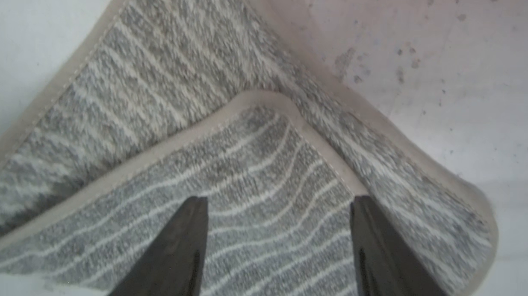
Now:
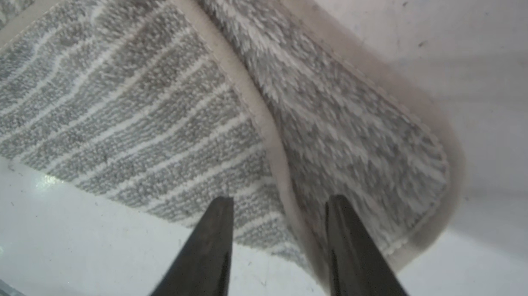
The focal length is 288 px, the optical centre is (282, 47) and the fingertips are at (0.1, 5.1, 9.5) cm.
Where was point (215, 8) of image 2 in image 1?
[341, 144]
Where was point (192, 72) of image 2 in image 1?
[323, 192]
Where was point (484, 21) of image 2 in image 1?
[491, 163]
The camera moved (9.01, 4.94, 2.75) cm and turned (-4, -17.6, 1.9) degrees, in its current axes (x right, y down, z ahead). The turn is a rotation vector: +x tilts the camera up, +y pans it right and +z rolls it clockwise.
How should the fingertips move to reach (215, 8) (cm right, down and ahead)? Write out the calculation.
Same point in image 1: (341, 144)
Lens distortion: small
Corrected for the turn = (341, 144) rotated by (4, 17.6, -1.9) degrees = (444, 129)
Disparity in x = 444 − 215 = 229 px
Pixels from centre = 444 − 282 = 162 px
Depth = (focal length × move right − pixels from centre × move ahead) / disparity = (288 × 9.01 − 162 × 2.75) / 229 = (2594.88 − 445.5) / 229 = 2149.38 / 229 = 9.4 cm
Right of the camera = (x − centre x) × depth / focal length = (215 − 282) × 9.4 / 288 = -2.2 cm
Down from the camera = (y − centre y) × depth / focal length = (8 − 47) × 9.4 / 288 = -1.3 cm
From the fingertips = (right, down, depth) − fingertips = (-2.2, -1.3, 9.4) − (0.1, 5.1, 9.5) = (-2.3, -6.4, -0.1) cm
Would closing now pinch that exact spot? no
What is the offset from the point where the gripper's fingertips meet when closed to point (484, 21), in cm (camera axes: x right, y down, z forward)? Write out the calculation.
Same point in image 1: (491, 163)
Lens distortion: small
Corrected for the turn = (491, 163) rotated by (4, 17.6, -1.9) degrees = (666, 166)
Disparity in x = 666 − 484 = 182 px
Pixels from centre = 666 − 282 = 384 px
Depth = (focal length × move right − pixels from centre × move ahead) / disparity = (288 × 9.01 − 384 × 2.75) / 182 = (2594.88 − 1056) / 182 = 1538.88 / 182 = 8.5 cm
Right of the camera = (x − centre x) × depth / focal length = (484 − 282) × 8.5 / 288 = 6.0 cm
Down from the camera = (y − centre y) × depth / focal length = (21 − 47) × 8.5 / 288 = -0.8 cm
From the fingertips = (right, down, depth) − fingertips = (6.0, -0.8, 8.5) − (0.1, 5.1, 9.5) = (5.9, -5.9, -1.0) cm
Would closing now pinch that exact spot? no
